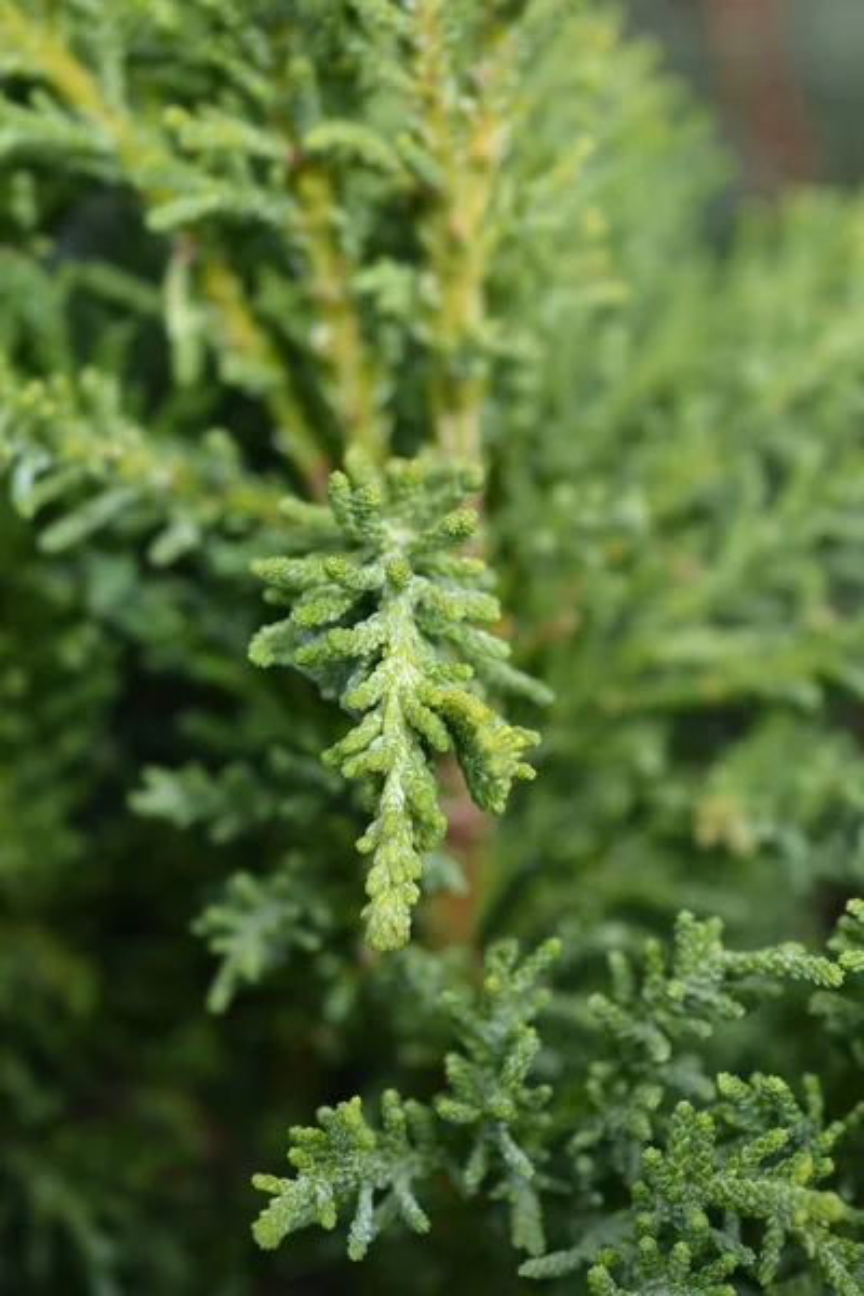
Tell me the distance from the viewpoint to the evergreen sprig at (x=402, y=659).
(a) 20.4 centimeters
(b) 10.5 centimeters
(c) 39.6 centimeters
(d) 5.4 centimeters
a
